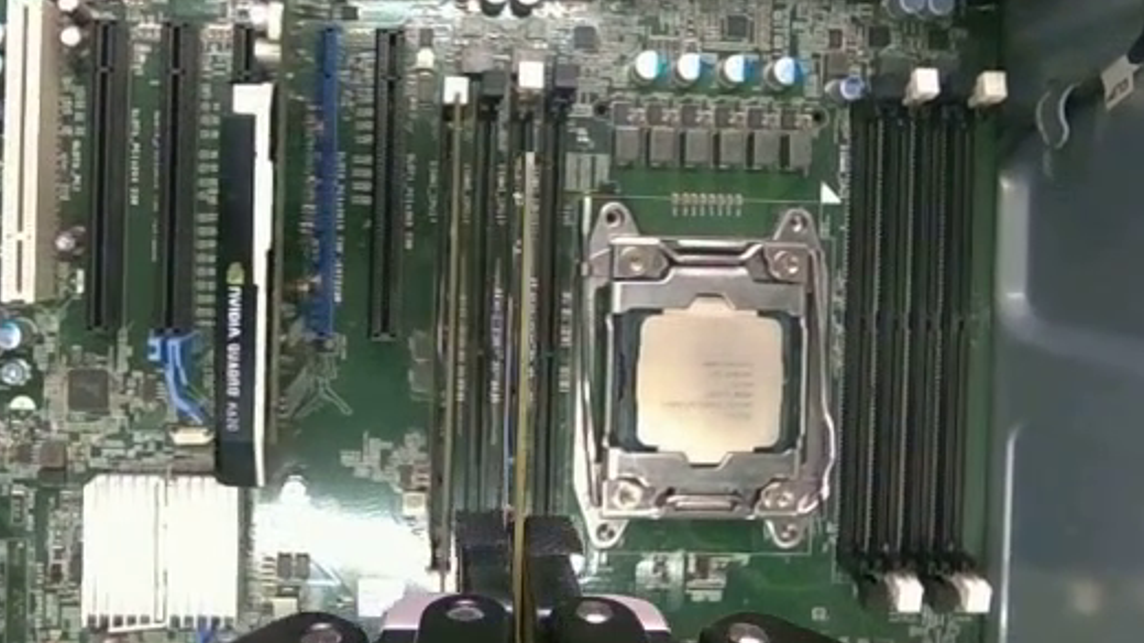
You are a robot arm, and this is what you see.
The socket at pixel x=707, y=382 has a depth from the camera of 10.1 in.
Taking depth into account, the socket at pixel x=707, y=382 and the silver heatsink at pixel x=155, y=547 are 6.5 in apart.
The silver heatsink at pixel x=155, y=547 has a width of 1.7 in.
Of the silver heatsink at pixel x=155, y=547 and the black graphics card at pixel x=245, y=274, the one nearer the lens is the black graphics card.
